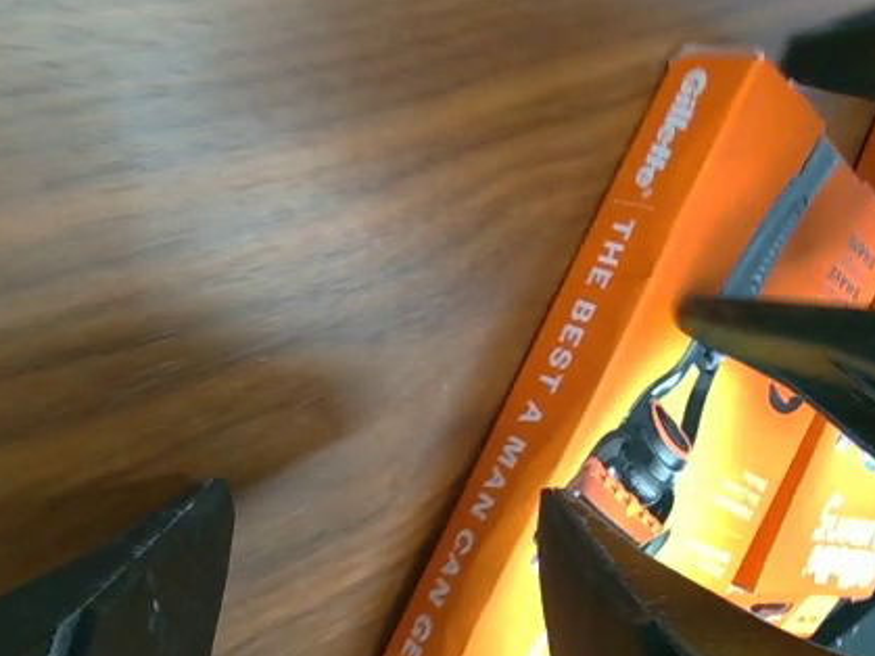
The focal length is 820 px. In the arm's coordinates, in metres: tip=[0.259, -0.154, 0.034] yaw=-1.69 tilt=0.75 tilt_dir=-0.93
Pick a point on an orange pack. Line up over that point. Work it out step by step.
Orange pack: at (731, 195)
Going straight down, the gripper lands at: (317, 452)
Error right in the picture ≈ 0.094 m
Error up in the picture ≈ 0.049 m
Picture right, in the arm's axes = (cos(yaw), sin(yaw)) = (cos(-1.69), sin(-1.69)) = (-0.119, -0.993)
Picture up, in the arm's axes = (-sin(yaw), cos(yaw)) = (0.993, -0.119)
Move = error right * picture right + error up * picture up = 0.094 * (-0.119, -0.993) + 0.049 * (0.993, -0.119) = (0.037, -0.099) m
New position = tip + move = (0.259, -0.154) + (0.037, -0.099) = (0.296, -0.253) m
Distance to move = sqrt(0.037^2 + (-0.099)^2) = 0.106 m
Lined up already (within 0.02 m)? 0.106 >= 0.02, so no
